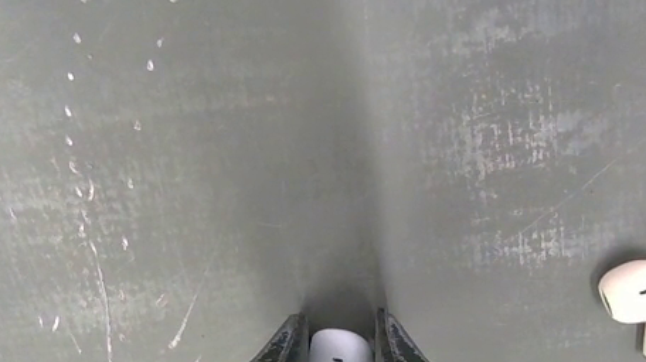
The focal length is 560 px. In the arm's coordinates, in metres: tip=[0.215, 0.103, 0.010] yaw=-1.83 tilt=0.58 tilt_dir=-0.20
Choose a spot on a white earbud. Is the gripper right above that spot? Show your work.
White earbud: at (339, 352)
Going straight down, the gripper lands at: (342, 325)
Error right in the picture ≈ 0.000 m
Error up in the picture ≈ -0.006 m
Picture right, in the arm's axes = (cos(yaw), sin(yaw)) = (cos(-1.83), sin(-1.83)) = (-0.256, -0.967)
Picture up, in the arm's axes = (-sin(yaw), cos(yaw)) = (0.967, -0.256)
Move = error right · picture right + error up · picture up = 0.000 · (-0.256, -0.967) + (-0.006) · (0.967, -0.256) = (-0.006, 0.002) m
Goal = tip + move = (0.215, 0.103) + (-0.006, 0.002) = (0.209, 0.105) m
Length of the move = √((-0.006)² + 0.002²) = 0.006 m
Lined up (within 0.02 m)? 0.006 < 0.02, so yes
